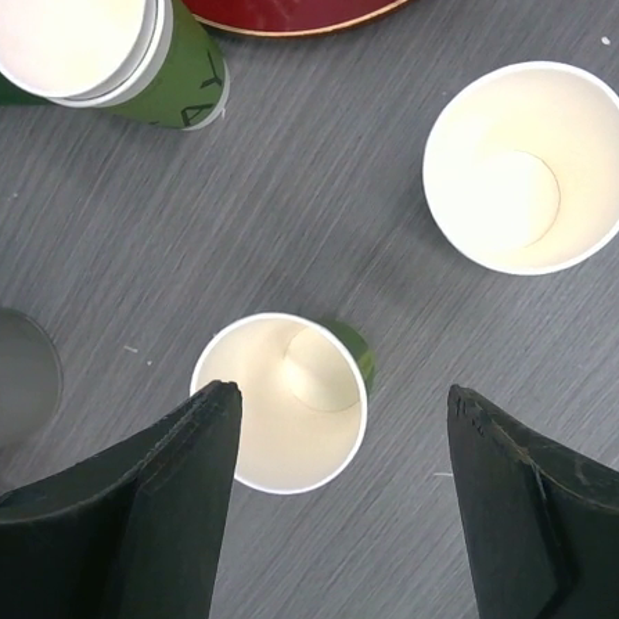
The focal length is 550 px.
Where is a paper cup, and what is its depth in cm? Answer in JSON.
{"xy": [533, 154], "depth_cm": 31.8}
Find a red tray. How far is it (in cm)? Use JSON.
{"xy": [252, 13], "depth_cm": 34.1}
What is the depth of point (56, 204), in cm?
39.3
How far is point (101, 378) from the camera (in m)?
0.400
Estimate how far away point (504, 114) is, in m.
0.260
